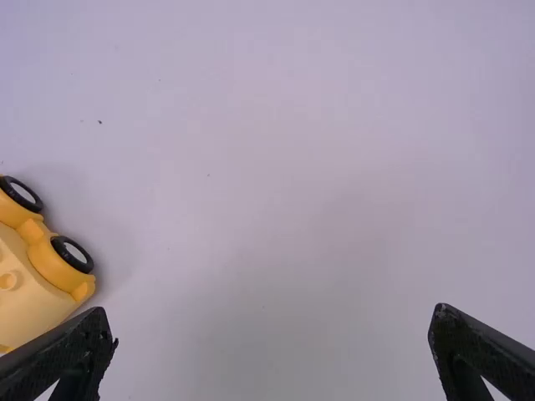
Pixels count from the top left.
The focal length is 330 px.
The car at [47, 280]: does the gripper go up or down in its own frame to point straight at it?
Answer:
In the gripper's frame, pointing straight at the car at [47, 280] requires the gripper to move down.
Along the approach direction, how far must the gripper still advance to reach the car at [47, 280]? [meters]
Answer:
In the gripper's forward direction, the gap from the tips to the car at [47, 280] measures 0.060 m.
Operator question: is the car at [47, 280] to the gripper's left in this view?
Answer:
Yes
